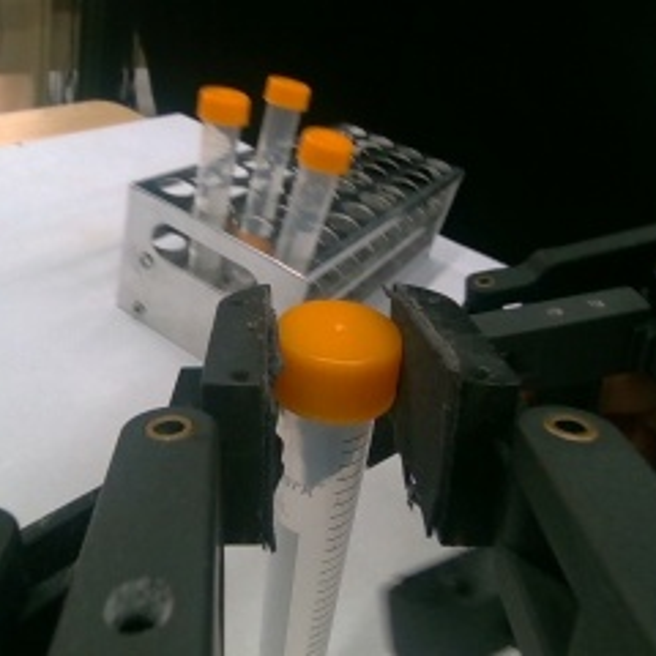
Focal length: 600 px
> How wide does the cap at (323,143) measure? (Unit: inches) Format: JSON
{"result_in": 0.9}
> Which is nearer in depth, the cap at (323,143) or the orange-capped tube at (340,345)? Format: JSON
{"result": "orange-capped tube"}
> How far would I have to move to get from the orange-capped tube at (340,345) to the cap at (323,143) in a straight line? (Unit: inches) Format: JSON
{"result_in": 6.1}
